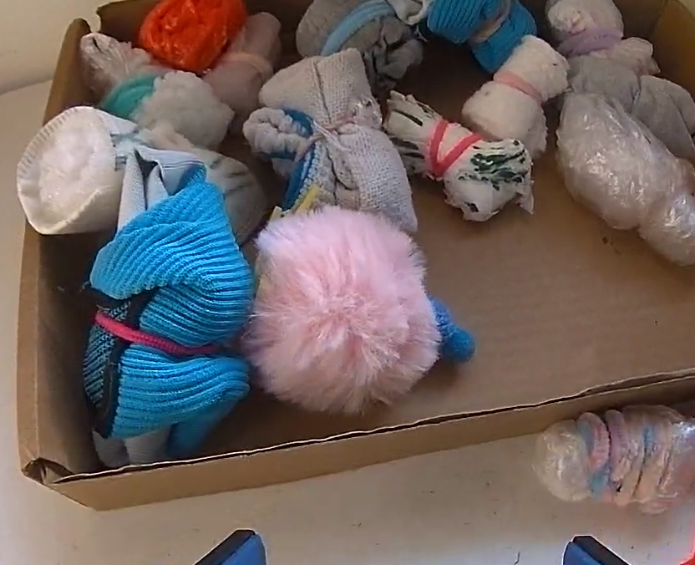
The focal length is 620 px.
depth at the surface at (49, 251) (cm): 18.5
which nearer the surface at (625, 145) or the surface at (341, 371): surface at (341, 371)
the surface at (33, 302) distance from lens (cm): 17.0
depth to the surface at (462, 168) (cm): 24.1
